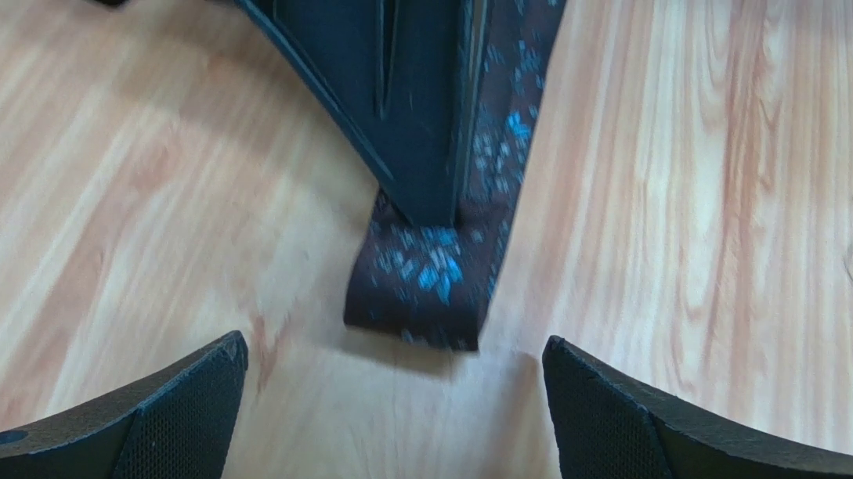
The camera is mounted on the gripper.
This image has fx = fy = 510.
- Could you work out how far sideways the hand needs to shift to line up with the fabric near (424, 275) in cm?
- 0.9 cm to the right
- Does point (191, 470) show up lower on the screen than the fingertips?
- yes
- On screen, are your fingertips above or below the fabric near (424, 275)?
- below
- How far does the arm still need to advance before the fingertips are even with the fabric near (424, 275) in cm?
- 1.2 cm
